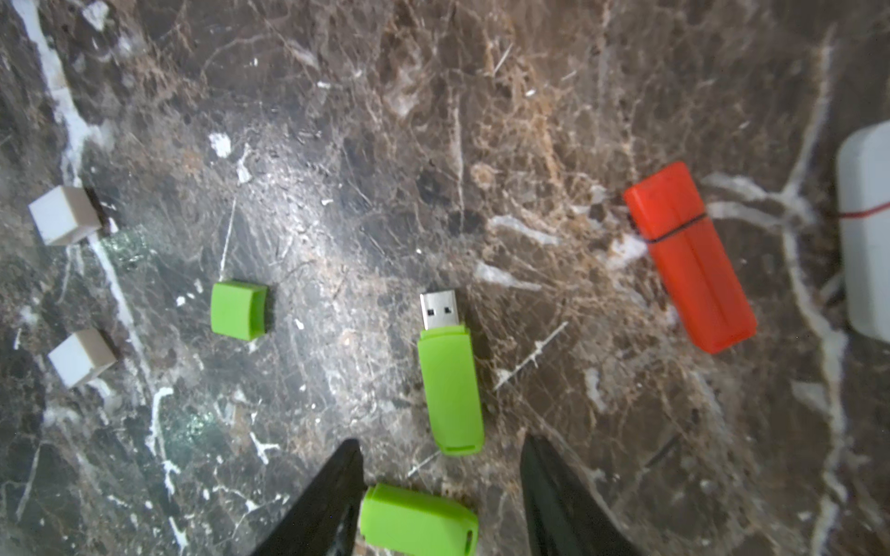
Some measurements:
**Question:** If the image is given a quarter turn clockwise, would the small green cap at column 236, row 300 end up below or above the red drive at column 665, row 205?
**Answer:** above

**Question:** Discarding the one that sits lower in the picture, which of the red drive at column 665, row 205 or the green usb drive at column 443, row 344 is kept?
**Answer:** the red drive

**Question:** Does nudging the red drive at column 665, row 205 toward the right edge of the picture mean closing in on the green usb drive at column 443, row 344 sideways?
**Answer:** no

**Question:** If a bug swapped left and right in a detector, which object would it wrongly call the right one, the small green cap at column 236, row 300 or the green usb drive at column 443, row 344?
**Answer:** the small green cap

